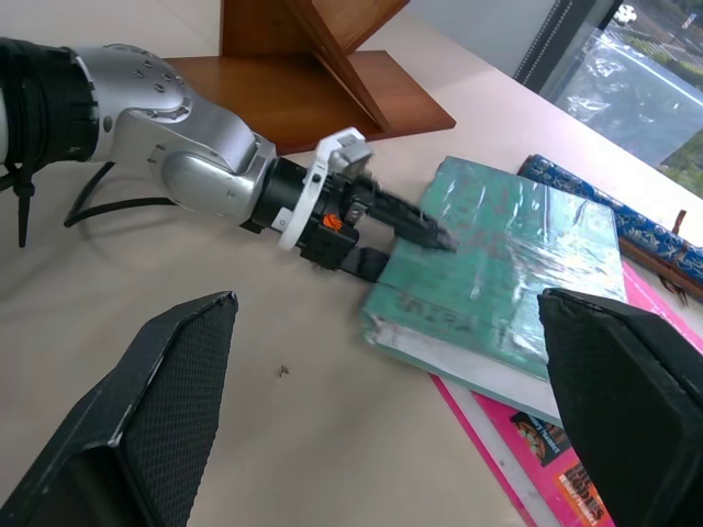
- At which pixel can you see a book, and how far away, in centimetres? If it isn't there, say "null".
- 506,276, 31 centimeters
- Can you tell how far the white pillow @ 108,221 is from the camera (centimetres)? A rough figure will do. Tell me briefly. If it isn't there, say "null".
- null
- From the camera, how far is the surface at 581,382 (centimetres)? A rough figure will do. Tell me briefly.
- Seen from the camera, the surface at 581,382 lies at a depth of 8 centimeters.
